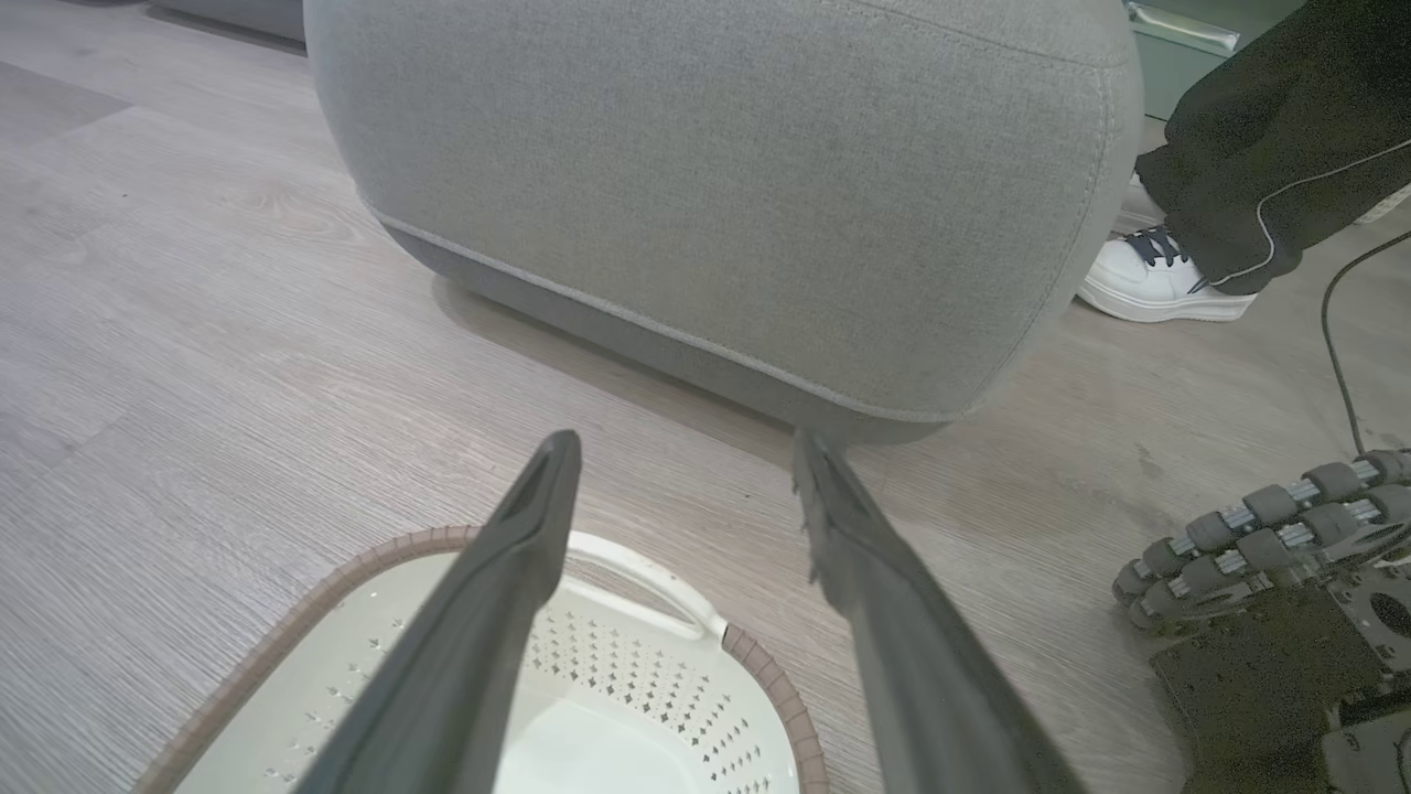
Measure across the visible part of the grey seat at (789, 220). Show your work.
Actual size ≈ 52.8 cm
Edge pixels: (381, 220), (1111, 220)
Size in pixels = 1111 - 381 = 730 px
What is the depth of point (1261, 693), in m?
0.297
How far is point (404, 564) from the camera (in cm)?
25.1
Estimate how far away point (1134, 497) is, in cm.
50.2
